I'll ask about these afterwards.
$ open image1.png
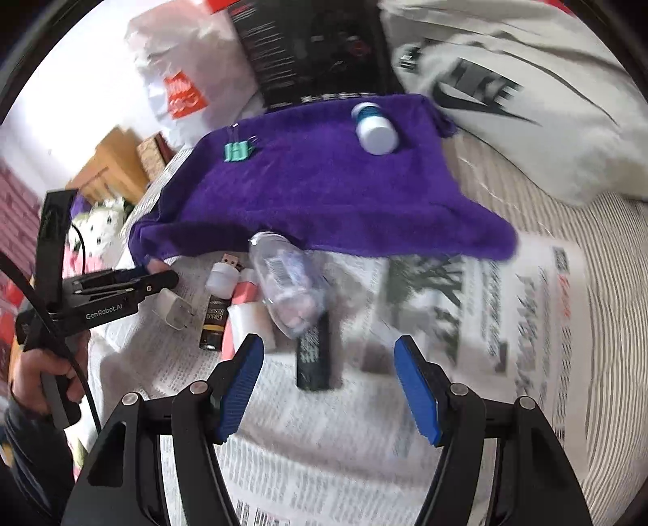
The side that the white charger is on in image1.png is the left.
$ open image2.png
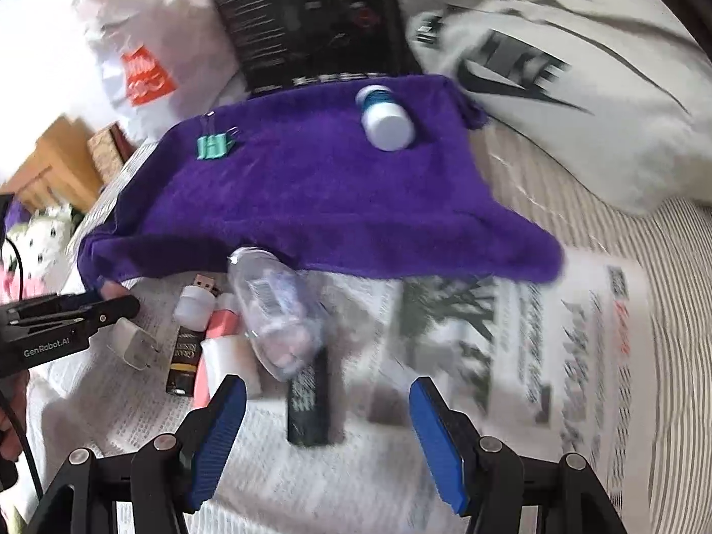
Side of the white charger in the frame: left.
